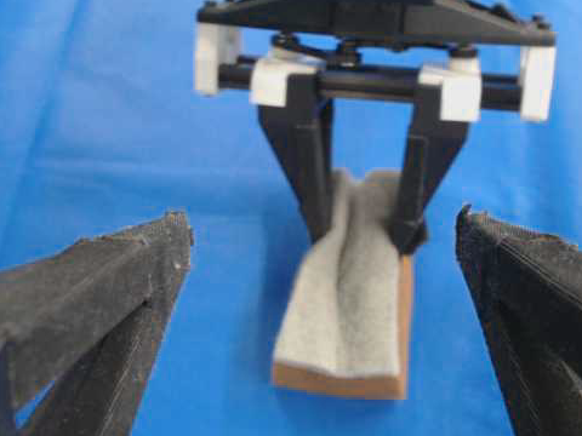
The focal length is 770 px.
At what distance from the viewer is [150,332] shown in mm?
144

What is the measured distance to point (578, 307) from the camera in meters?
0.103

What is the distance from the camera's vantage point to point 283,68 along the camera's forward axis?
30.3 cm

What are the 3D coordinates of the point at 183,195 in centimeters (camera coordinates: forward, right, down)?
(41.5, -5.7, -1.2)

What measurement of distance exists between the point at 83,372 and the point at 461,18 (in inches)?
7.72

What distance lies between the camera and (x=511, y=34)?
0.275m

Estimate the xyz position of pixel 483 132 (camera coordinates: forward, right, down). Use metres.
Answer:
(0.428, 0.108, -0.048)

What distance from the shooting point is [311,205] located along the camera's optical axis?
0.338 meters

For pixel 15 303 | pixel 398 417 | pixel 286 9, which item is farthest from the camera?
pixel 398 417

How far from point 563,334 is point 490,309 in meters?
0.036

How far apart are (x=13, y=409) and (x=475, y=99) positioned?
22.8 centimetres

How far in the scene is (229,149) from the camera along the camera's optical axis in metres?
0.430

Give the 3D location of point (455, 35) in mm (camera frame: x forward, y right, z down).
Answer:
(277, 60, -66)

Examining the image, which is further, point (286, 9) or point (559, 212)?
point (559, 212)

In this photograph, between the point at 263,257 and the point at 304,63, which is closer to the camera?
the point at 304,63

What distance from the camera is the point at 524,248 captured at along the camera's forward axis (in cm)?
12.9

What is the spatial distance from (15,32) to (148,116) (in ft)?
0.376

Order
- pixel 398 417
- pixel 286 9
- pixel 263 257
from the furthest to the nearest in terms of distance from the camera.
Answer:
pixel 263 257
pixel 398 417
pixel 286 9

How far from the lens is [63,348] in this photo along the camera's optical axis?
0.106 metres

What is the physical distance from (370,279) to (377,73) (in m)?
0.087

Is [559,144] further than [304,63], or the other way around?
[559,144]

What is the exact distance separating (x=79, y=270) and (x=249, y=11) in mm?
199

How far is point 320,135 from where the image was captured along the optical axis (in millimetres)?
324
